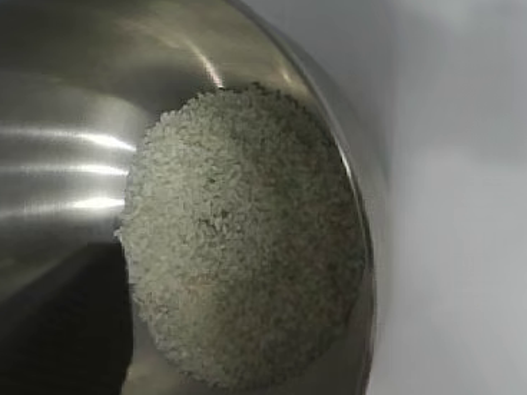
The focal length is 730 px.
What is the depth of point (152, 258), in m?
0.293
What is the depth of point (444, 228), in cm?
27.5
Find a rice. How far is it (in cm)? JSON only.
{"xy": [239, 233], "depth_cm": 28.0}
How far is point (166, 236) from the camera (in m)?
0.291
